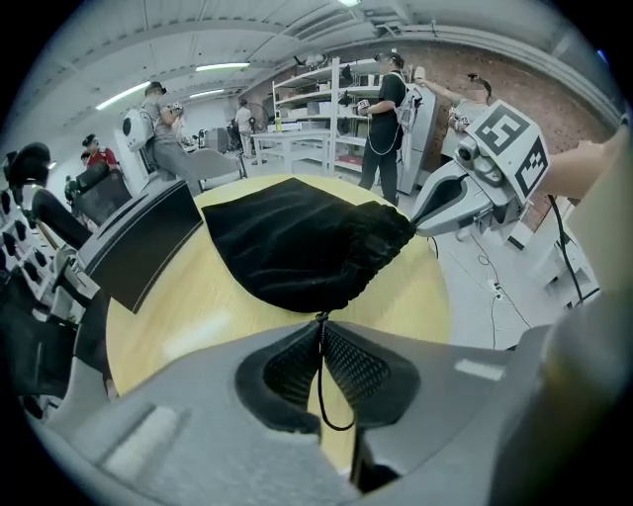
What depth does the camera see the spot at pixel (313, 236) at?

Approx. 20.6 cm.

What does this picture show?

A fisheye view from a gripper holding the cord of a black cloth pouch over a round table, with a second gripper at the pouch's right side and people in the room behind.

What's the 3D distance the spot at pixel (412, 259) to the bag at (296, 241)?

Approx. 16.9 cm.

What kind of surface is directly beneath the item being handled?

A round, light wood-coloured tabletop

Tell me how far into the scene the spot at pixel (453, 269) sits, measured from the camera.

Approx. 105.0 cm.

Find which of the bag at (296, 241) and the spot at pixel (454, 241) lies farther from the camera.

The spot at pixel (454, 241).

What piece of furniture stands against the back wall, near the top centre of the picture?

A white shelving unit

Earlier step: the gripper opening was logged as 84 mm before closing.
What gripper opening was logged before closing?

84 mm

